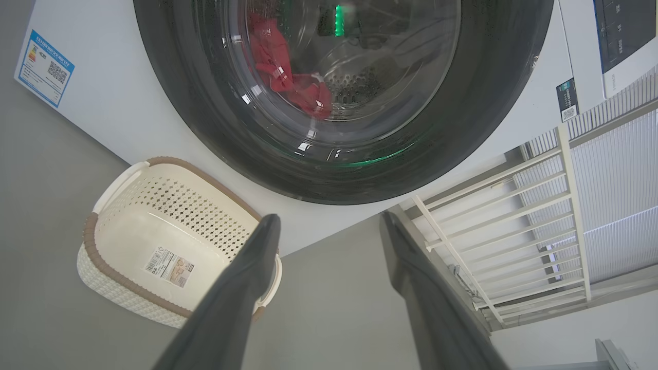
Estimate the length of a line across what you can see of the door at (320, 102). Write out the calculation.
Physical span ~ 46.5 cm
Opposite edges: (171, 102), (514, 102)
Span in the image = 514 - 171 = 343 px
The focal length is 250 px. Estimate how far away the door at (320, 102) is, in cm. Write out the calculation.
Depth = focal length * physical span / span in the image = 250 * 46.5 / 343 = 33.9 cm
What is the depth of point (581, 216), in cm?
162.3
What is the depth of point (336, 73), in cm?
44.1
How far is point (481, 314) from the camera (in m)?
2.394
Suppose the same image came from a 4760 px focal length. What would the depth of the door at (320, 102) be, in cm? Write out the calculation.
Depth = focal length * physical span / span in the image = 4760 * 46.5 / 343 = 645.3 cm
